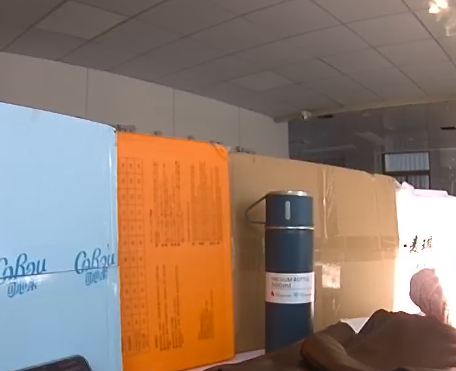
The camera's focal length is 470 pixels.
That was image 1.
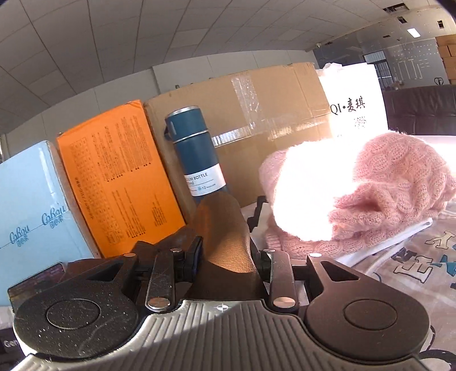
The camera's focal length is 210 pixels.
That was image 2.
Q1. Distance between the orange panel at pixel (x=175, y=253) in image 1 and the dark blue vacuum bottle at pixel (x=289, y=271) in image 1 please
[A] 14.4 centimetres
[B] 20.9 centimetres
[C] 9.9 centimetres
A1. [A] 14.4 centimetres

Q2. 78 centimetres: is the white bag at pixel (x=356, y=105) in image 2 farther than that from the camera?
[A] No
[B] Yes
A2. [A] No

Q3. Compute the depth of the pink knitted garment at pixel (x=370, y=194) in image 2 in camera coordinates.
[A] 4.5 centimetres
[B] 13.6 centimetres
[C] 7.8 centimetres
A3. [B] 13.6 centimetres

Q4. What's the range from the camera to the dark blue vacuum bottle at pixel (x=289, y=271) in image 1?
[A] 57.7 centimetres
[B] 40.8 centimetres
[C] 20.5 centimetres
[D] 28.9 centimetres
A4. [A] 57.7 centimetres

